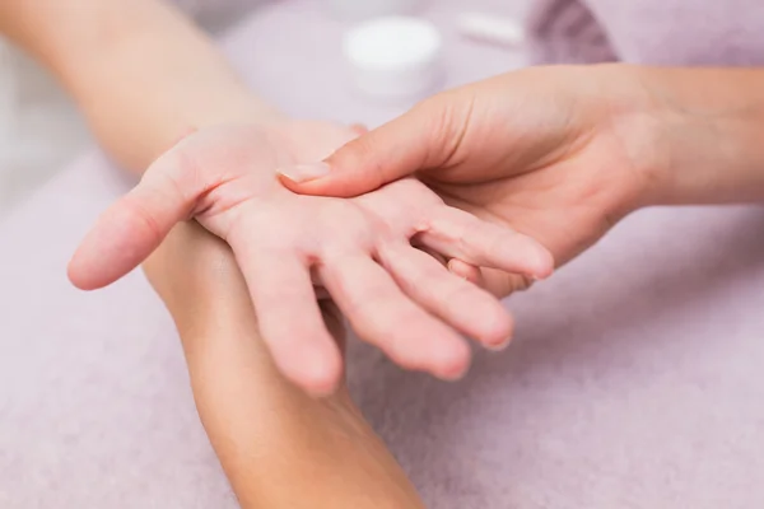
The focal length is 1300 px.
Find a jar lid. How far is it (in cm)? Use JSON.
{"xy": [395, 56], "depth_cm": 74.3}
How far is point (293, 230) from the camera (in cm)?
48.7
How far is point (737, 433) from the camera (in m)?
0.538
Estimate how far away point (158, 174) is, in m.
0.491
